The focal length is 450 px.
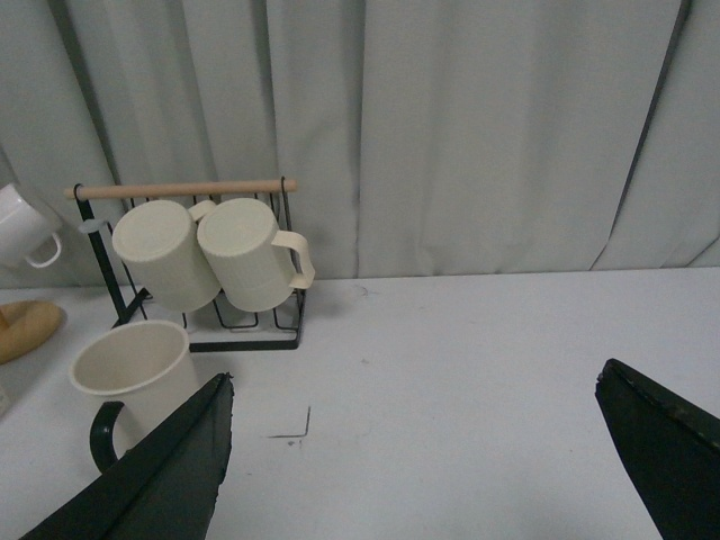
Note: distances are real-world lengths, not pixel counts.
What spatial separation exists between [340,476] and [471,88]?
1.333 ft

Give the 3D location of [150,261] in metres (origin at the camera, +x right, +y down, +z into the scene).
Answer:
(-0.190, -0.013, 0.404)

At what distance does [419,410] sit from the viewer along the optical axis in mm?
429

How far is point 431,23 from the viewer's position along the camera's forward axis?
43.9cm

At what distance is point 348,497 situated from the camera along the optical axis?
1.156ft

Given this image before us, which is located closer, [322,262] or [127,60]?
[127,60]

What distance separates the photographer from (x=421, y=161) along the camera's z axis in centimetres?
52.0

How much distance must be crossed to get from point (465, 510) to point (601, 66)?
17.79 inches

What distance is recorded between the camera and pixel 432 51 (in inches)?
17.84

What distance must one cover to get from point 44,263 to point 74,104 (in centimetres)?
18.4

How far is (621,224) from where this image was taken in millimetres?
582

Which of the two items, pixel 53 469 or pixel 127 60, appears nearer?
pixel 53 469

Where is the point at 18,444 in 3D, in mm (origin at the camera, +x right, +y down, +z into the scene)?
(-310, 154, 403)

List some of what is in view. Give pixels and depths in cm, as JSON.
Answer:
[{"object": "cup", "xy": [129, 371], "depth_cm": 41.4}]

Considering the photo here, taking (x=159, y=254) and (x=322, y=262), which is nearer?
(x=159, y=254)

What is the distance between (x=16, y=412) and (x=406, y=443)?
15.00 inches

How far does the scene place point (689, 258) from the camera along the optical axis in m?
0.632

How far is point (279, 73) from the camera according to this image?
45.0cm
